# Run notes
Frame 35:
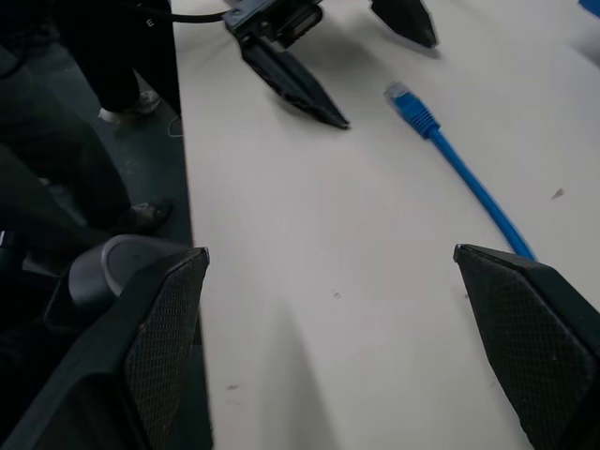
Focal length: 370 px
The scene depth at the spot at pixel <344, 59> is 0.254 metres.
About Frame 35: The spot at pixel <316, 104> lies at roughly 0.213 metres from the camera.
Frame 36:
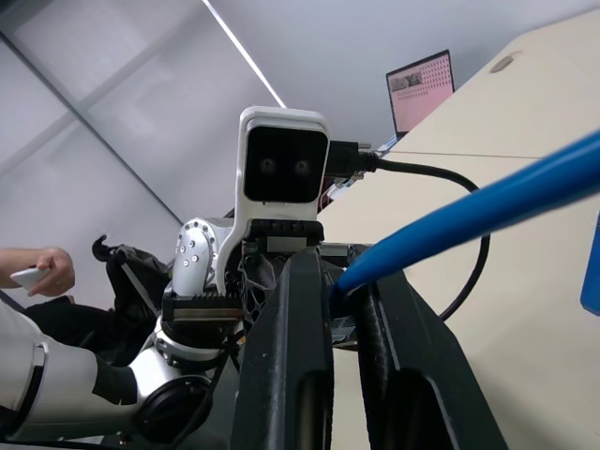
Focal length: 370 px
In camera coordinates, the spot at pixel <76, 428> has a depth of 0.259 metres.
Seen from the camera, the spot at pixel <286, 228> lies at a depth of 0.177 metres.
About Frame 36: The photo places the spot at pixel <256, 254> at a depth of 0.173 metres.
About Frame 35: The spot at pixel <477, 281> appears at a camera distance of 0.092 metres.
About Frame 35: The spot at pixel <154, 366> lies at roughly 0.065 metres from the camera.
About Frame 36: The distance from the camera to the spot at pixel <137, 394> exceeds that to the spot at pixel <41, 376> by 0.050 metres.
